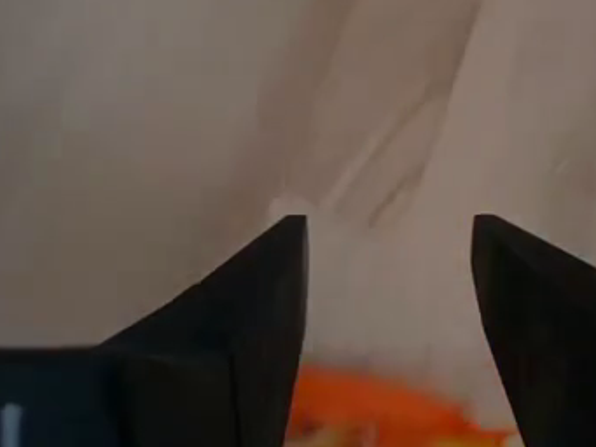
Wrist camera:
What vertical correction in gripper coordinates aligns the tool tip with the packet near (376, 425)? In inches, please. 3.1 down
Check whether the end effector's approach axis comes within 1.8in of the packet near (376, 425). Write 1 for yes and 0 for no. 0
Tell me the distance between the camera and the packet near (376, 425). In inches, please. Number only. 6.4
